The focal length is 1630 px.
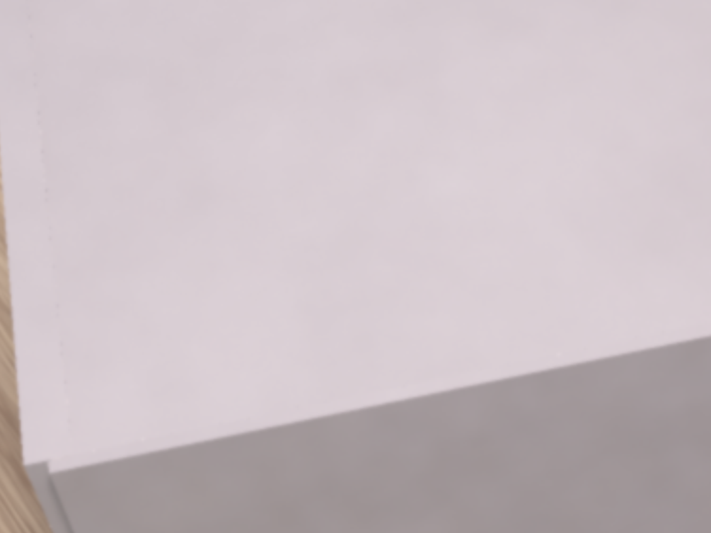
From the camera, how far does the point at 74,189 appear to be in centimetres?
46.9

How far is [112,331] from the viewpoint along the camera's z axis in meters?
0.438

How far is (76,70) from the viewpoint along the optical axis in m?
0.499

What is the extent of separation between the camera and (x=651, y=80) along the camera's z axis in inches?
18.90

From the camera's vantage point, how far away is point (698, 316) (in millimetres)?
427

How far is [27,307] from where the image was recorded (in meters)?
0.444

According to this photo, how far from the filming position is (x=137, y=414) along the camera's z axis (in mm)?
421

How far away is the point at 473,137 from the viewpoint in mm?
471

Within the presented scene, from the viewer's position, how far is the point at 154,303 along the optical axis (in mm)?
442
